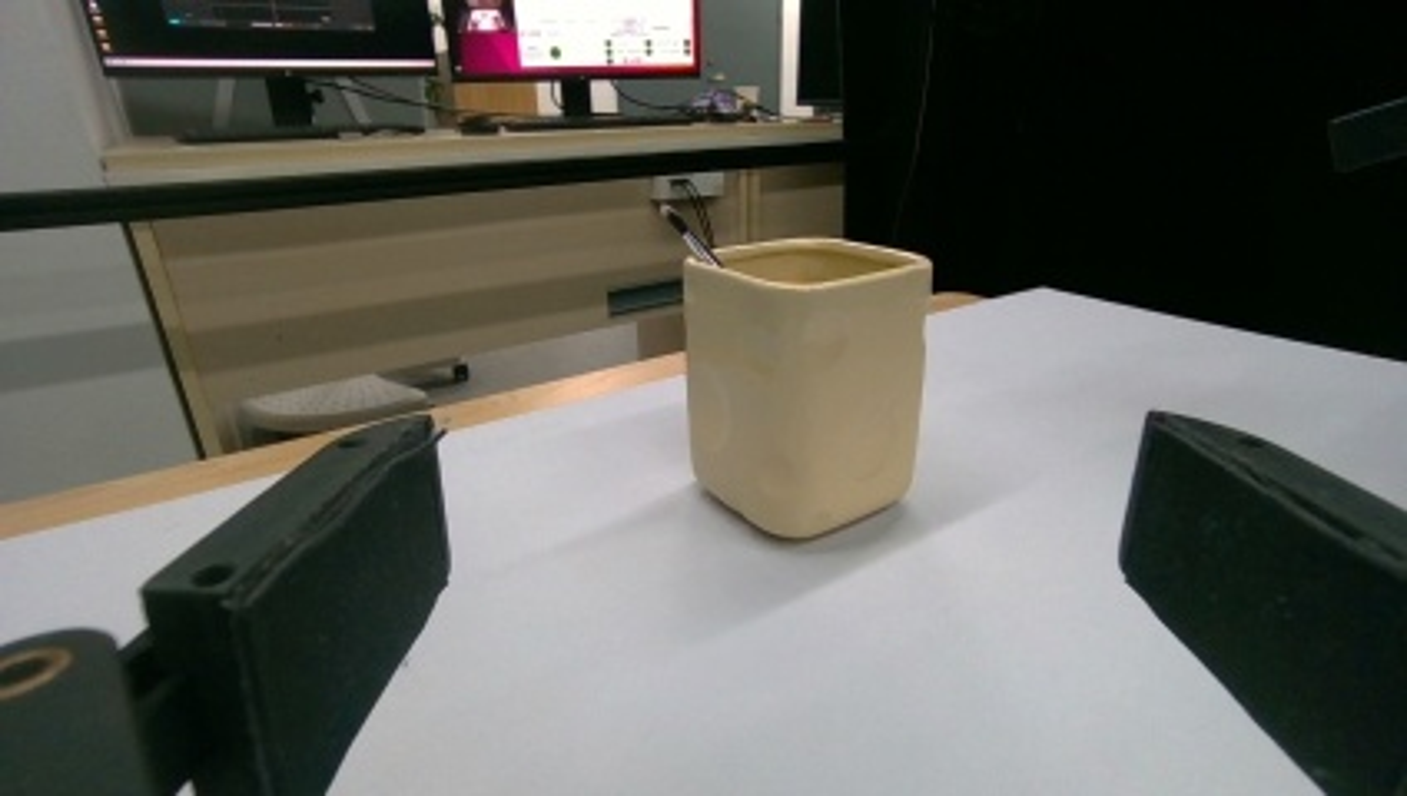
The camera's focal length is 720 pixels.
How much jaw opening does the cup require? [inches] 3.8
